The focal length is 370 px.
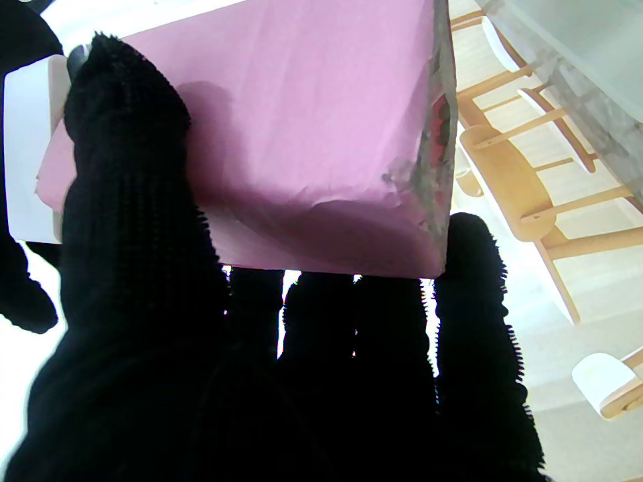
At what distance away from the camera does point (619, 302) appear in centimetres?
35.7

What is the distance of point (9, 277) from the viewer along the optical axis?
176mm

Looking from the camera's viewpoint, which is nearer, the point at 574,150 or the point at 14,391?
the point at 574,150

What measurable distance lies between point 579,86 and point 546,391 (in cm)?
31.9

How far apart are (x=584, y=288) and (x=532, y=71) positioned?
12.21 inches

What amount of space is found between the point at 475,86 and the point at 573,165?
0.181 meters

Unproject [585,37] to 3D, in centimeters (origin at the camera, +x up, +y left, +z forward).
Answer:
(14.3, -18.6, 25.9)

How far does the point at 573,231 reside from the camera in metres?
0.397

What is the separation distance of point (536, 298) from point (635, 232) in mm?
124

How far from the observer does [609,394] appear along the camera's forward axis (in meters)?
0.327

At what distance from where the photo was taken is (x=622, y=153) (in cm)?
37.0

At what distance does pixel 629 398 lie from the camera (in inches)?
12.68

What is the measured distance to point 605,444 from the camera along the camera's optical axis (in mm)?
311

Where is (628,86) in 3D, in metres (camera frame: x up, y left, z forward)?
(0.095, -0.189, 0.226)

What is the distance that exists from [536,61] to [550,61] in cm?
3.8

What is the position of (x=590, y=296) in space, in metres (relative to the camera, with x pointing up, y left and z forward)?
(-0.056, -0.268, 0.366)

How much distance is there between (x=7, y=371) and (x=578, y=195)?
0.919 meters

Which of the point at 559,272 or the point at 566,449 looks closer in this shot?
the point at 566,449

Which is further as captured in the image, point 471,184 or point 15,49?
point 471,184

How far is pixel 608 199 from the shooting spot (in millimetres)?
403

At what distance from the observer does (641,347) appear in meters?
0.337

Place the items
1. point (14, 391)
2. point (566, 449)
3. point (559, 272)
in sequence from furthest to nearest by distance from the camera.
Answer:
point (14, 391) > point (559, 272) > point (566, 449)

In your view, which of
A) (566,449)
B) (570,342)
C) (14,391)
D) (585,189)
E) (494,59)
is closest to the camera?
(566,449)
